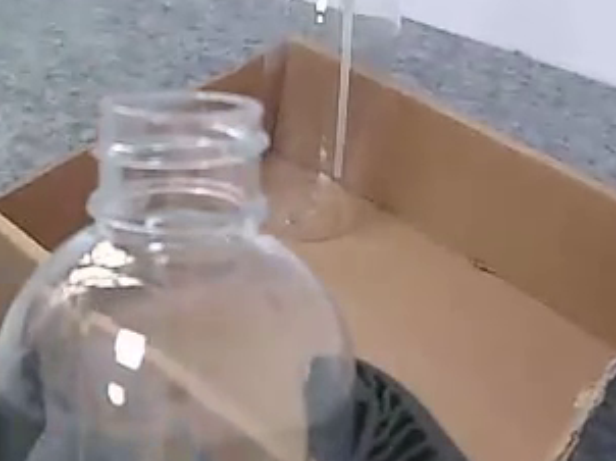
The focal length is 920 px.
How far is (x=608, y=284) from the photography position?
364mm

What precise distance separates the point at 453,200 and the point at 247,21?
0.208 m

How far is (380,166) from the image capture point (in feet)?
1.293

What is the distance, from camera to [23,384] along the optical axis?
10.7 centimetres

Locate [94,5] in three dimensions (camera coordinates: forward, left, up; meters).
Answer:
(0.515, 0.122, 0.130)

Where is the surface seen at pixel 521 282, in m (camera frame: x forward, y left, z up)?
(0.388, -0.086, -0.021)

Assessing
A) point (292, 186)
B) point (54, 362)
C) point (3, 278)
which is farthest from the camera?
point (292, 186)

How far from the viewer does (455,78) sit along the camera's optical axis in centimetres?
51.6

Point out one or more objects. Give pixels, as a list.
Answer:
- clear uncapped plastic bottle (164, 309)

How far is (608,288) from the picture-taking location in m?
0.365

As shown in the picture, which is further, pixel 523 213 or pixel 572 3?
pixel 572 3

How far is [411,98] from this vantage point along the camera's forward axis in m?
0.369

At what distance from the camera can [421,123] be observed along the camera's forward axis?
373 millimetres

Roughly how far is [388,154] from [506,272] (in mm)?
68

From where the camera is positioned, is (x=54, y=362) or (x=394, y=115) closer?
(x=54, y=362)

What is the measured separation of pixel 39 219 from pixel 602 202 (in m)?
0.202

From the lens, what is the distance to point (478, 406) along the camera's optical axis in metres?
0.346

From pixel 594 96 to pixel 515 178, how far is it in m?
0.176
